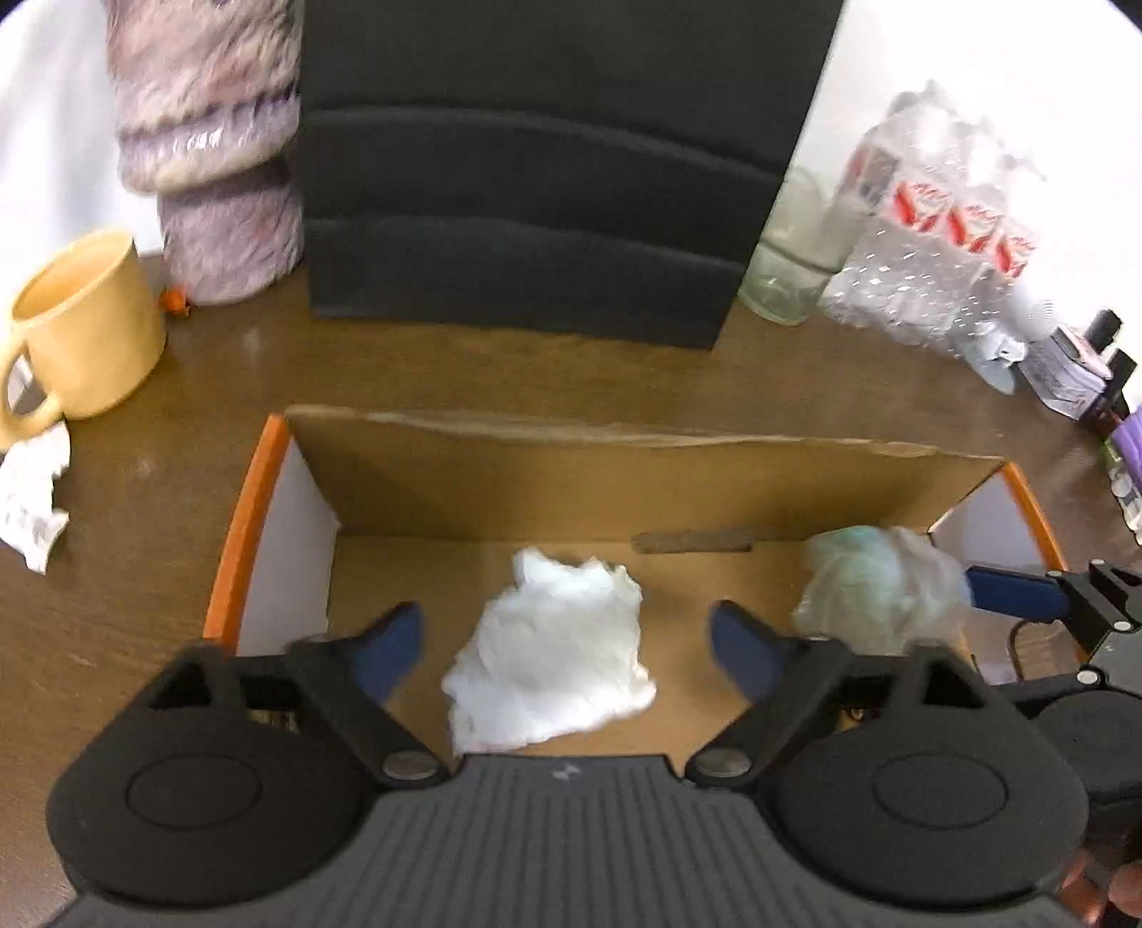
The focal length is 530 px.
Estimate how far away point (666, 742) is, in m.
0.178
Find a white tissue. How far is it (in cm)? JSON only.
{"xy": [549, 662], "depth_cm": 16.3}
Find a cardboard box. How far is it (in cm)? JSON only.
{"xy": [358, 513], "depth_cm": 19.6}
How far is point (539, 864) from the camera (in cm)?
4.4
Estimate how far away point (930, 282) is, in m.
0.355
